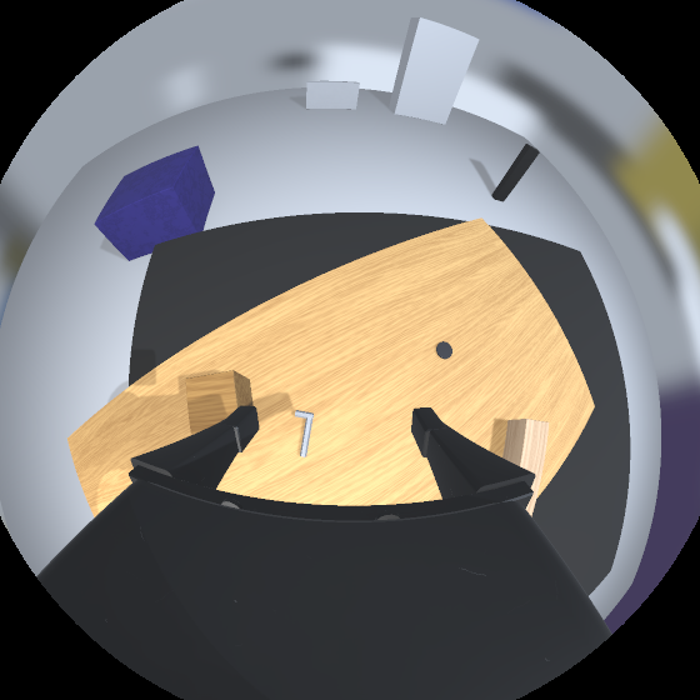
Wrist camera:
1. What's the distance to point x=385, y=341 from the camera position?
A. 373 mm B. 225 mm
B. 225 mm
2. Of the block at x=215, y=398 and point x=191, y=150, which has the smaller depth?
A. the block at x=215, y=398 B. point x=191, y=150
A. the block at x=215, y=398
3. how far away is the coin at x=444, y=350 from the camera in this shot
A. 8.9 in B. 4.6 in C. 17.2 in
A. 8.9 in
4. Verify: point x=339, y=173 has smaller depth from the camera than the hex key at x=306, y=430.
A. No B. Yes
A. No
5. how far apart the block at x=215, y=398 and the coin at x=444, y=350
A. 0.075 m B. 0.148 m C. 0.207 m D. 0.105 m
C. 0.207 m
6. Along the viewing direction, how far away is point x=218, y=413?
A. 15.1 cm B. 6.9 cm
A. 15.1 cm
